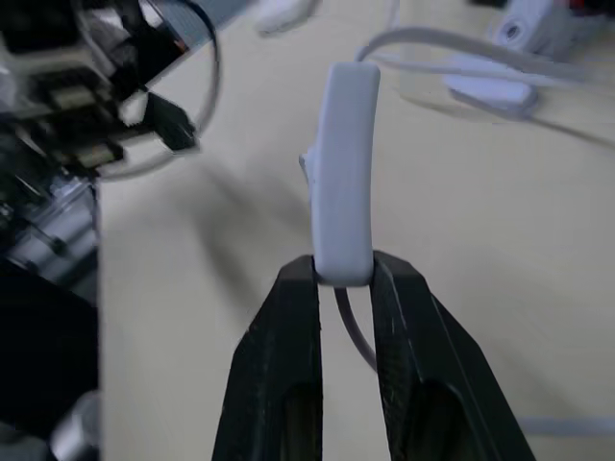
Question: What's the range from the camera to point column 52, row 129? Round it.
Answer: Around 21 cm

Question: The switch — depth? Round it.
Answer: Around 9 cm

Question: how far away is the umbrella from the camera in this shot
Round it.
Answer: Umbrella not visible

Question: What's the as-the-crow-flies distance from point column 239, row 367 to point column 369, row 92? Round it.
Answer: Around 7 cm

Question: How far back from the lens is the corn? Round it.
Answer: Not visible

